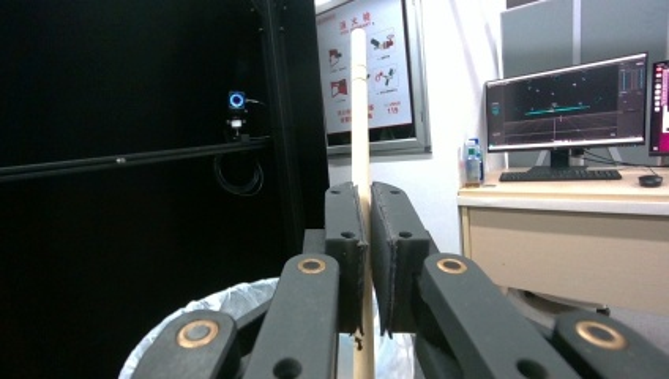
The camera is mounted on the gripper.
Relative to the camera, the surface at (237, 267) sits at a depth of 1.58 metres.
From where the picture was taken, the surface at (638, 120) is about 1.33 metres away.
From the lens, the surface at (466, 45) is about 1.50 metres away.
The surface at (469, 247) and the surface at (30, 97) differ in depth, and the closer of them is the surface at (30, 97).
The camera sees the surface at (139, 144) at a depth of 1.24 metres.
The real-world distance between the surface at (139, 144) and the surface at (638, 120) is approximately 1.90 metres.
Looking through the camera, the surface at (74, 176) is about 1.10 metres away.
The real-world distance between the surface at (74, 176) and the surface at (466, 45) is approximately 1.59 metres.
